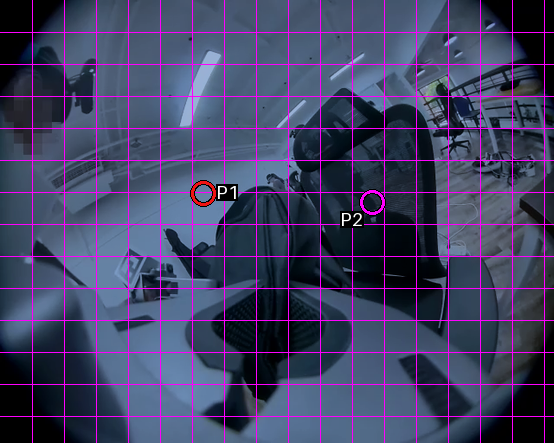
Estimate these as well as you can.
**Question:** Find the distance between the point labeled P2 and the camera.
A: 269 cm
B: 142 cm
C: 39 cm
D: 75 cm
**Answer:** C: 39 cm

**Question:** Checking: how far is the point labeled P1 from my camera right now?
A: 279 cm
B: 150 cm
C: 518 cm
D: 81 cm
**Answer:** A: 279 cm

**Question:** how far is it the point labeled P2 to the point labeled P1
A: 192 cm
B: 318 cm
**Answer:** B: 318 cm

